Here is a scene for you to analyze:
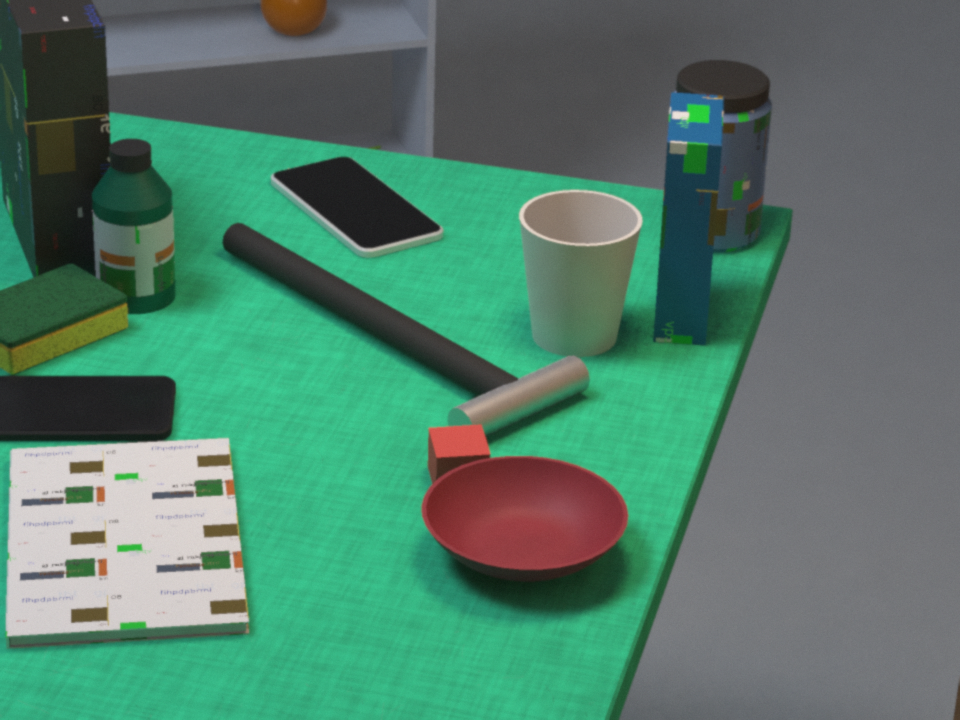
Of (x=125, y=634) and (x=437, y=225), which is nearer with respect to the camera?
(x=125, y=634)

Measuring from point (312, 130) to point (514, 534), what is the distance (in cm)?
234.6

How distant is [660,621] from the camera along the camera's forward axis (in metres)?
2.851

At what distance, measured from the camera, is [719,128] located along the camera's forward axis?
5.969 ft

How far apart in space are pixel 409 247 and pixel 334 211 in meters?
0.076

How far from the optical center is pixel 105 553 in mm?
1608

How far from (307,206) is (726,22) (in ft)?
7.944

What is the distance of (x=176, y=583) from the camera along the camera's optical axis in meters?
1.583

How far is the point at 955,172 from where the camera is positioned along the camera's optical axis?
3.869m

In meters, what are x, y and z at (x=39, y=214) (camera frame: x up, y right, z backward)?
(0.107, -0.323, -1.893)

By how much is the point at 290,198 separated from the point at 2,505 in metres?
0.475

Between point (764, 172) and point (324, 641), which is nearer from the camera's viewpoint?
point (324, 641)

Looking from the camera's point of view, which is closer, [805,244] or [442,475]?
[442,475]

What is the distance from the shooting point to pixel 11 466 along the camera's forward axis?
169.4 centimetres

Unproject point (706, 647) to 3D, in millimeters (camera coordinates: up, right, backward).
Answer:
(-313, 247, -2812)

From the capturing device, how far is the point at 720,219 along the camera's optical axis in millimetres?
1984

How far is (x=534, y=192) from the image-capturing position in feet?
6.847
